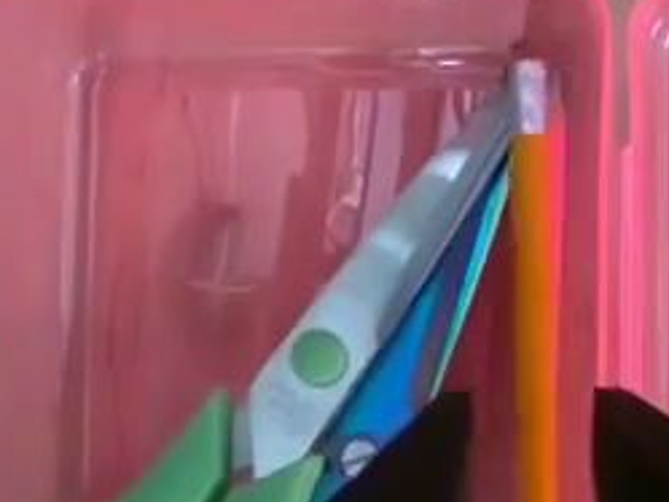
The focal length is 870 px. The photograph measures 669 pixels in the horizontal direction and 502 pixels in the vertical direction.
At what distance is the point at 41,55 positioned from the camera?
205mm

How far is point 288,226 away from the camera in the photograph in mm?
190

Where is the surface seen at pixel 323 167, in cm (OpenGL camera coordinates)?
(-0.1, 1.8, -18.9)

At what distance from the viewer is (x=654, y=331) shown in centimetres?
17.2

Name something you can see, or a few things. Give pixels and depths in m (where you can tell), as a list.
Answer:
- green-handled scissors (259, 449)
- orange pencil (538, 366): 0.156 m

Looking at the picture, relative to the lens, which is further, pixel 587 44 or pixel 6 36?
pixel 6 36

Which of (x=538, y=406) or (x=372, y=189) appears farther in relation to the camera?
(x=372, y=189)

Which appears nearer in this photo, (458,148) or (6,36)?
(458,148)

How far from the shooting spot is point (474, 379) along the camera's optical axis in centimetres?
17.6

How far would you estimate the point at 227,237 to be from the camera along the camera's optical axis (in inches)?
7.61

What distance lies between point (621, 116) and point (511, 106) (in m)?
0.026

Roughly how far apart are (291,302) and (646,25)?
95 millimetres

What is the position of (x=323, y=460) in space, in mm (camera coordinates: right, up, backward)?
(-1, -38, -158)

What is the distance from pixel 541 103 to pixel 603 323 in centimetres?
4.6

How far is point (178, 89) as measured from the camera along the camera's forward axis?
198 mm

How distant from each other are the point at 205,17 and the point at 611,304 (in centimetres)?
10.7

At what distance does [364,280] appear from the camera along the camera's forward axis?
0.166m

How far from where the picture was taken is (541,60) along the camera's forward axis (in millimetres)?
178
